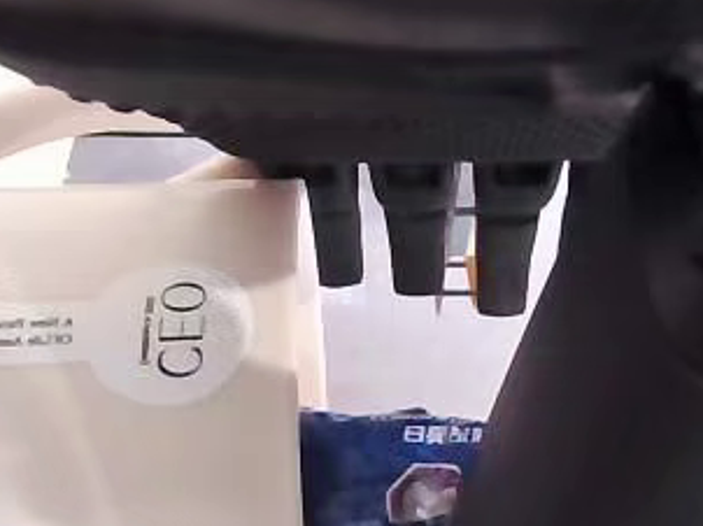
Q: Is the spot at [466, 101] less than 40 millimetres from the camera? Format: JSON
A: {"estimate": false}
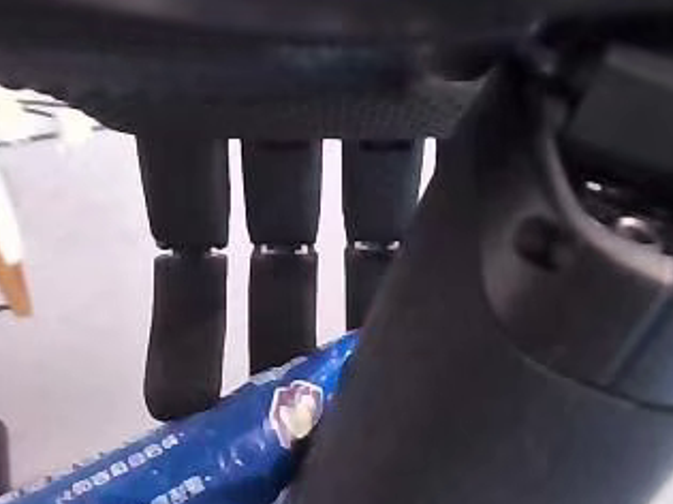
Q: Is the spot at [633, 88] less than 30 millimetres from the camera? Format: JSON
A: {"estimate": false}
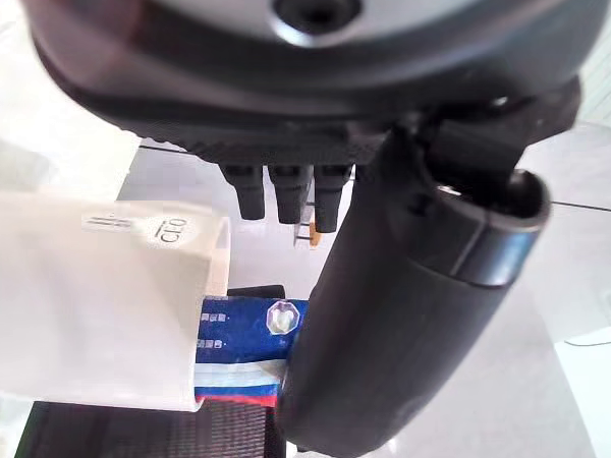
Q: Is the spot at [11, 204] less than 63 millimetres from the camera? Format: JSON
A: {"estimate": false}
